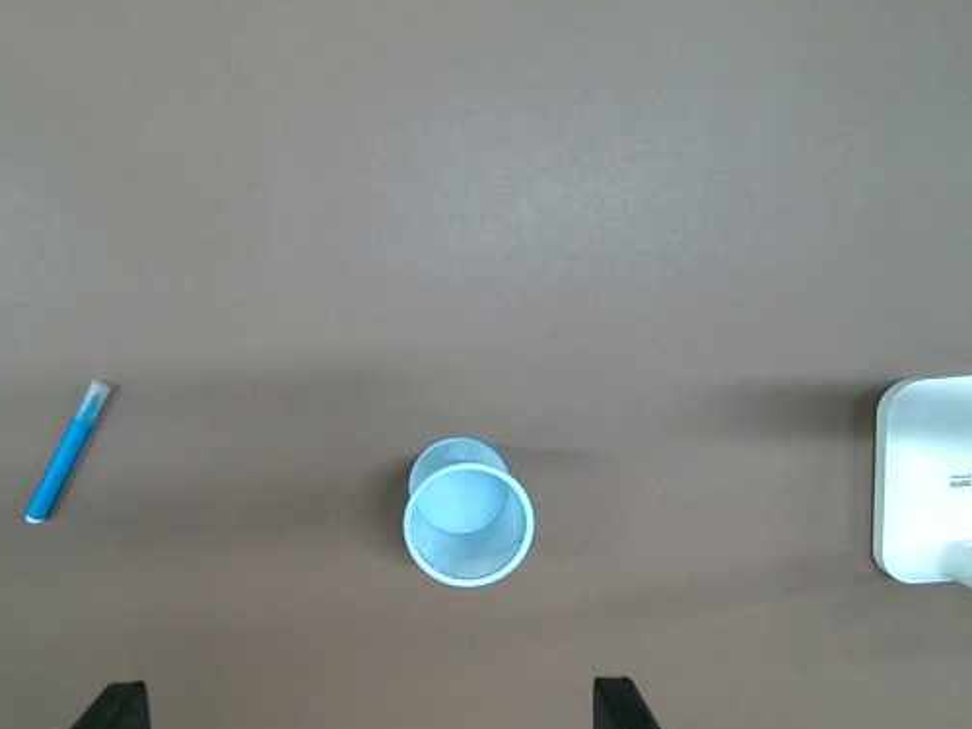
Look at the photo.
how far do I still have to push forward to be even with the blue cup
Answer:
44.2 centimeters.
With respect to the gripper, is the blue cup located on the left or on the right?
Answer:
Right.
